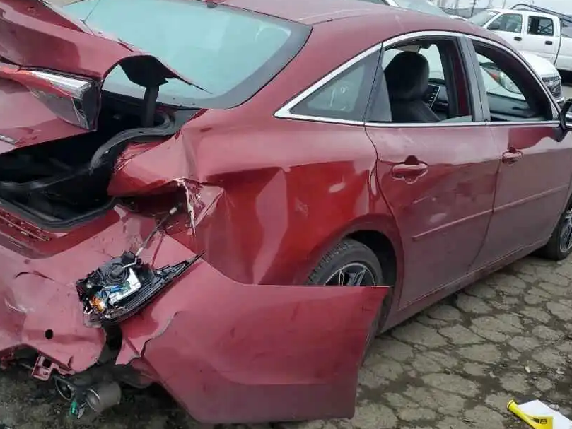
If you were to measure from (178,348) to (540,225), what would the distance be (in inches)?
118

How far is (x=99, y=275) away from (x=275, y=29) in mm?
1243

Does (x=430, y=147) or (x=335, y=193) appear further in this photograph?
(x=430, y=147)

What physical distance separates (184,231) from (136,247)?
0.53 ft

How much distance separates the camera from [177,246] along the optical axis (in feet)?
6.81

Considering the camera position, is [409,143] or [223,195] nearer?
[223,195]

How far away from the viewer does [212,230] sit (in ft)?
6.92

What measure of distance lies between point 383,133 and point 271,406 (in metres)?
1.16

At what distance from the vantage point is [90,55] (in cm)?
200

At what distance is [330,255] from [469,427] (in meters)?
1.02

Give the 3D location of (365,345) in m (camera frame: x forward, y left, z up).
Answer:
(2.40, -0.26, -0.44)

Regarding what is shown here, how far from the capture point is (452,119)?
11.1 ft

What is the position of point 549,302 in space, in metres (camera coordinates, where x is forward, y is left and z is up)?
(4.39, -1.57, -0.52)

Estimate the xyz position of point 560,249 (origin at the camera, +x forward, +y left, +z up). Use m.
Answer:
(4.99, -1.86, -0.24)

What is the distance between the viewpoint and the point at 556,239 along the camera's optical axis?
4.86 metres

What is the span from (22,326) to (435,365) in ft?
6.61

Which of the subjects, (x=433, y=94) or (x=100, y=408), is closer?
(x=100, y=408)

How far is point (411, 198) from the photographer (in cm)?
291

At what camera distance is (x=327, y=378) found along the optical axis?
7.61ft

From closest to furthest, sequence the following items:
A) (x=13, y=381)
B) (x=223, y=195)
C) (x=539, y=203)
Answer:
(x=223, y=195)
(x=13, y=381)
(x=539, y=203)

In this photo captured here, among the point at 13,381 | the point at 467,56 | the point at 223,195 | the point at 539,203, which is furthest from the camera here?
the point at 539,203

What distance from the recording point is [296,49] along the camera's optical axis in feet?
8.56

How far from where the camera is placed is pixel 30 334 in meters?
2.11
